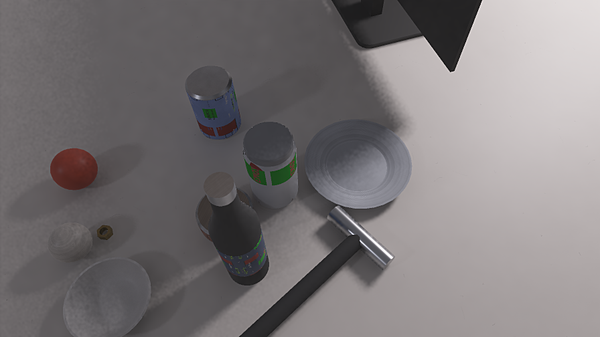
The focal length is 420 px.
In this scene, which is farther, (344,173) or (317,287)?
(344,173)

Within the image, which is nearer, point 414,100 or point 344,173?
point 344,173

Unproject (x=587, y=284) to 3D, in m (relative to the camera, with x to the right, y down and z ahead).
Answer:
(0.399, 0.161, 0.580)

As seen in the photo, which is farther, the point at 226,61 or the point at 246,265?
the point at 226,61

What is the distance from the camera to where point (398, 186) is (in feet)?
2.141

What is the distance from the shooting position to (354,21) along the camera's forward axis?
87.5 cm

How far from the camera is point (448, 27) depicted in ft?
2.194

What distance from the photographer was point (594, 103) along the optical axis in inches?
29.66

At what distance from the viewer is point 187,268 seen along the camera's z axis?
605 mm

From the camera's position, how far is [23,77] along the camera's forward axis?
822mm

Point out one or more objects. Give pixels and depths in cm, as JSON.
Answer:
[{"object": "bowl", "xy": [107, 299], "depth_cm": 58.0}, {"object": "hammer", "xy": [323, 271], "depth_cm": 57.2}, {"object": "ball", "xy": [73, 168], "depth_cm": 63.3}, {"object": "nut", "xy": [102, 229], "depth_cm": 63.5}]

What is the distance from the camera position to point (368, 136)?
0.714 m

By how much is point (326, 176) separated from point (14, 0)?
85.1 centimetres

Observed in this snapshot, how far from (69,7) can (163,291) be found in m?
0.717

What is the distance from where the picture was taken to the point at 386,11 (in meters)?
0.890

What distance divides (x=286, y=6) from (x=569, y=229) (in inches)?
27.25

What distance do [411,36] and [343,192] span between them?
1.299 ft

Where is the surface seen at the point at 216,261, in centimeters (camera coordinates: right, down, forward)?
(-12.2, 13.6, 61.0)
